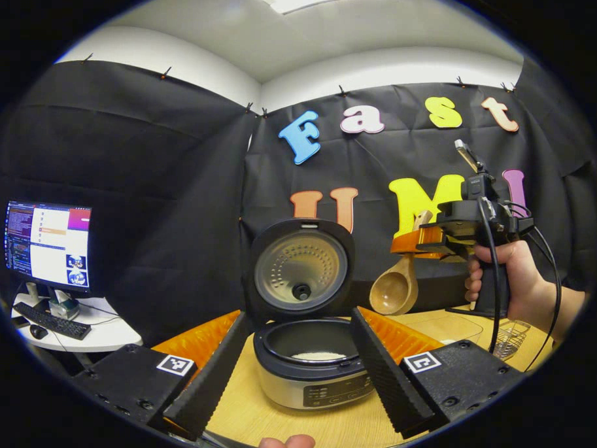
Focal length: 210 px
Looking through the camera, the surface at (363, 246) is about seventy-eight centimetres away.
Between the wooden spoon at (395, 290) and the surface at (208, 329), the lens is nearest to the surface at (208, 329).
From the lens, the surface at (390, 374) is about six centimetres away.
